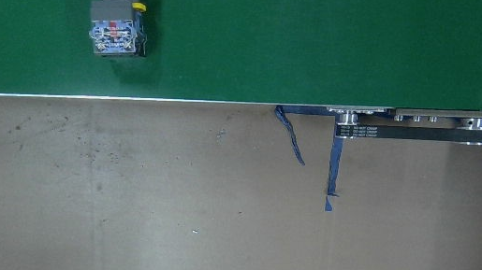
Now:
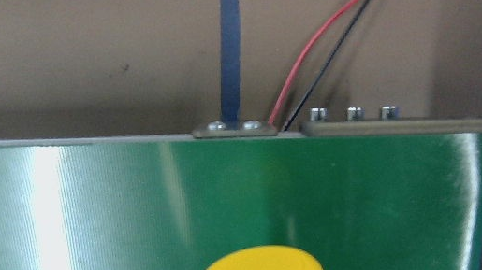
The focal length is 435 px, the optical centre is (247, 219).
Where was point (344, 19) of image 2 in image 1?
out of view
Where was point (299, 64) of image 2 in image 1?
out of view
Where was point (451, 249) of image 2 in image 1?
out of view
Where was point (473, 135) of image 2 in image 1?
out of view
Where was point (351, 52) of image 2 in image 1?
out of view
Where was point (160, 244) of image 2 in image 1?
out of view
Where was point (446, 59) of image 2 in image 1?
out of view
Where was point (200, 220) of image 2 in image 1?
out of view
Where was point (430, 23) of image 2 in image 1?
out of view
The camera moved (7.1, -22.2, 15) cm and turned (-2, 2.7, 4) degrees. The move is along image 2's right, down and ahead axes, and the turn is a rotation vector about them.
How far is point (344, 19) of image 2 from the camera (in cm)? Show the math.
Same point in image 1: out of view, so can't triangulate
Depth ≈ 22.4 cm
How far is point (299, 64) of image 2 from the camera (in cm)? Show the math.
Same point in image 1: out of view, so can't triangulate
Depth ≈ 22.9 cm
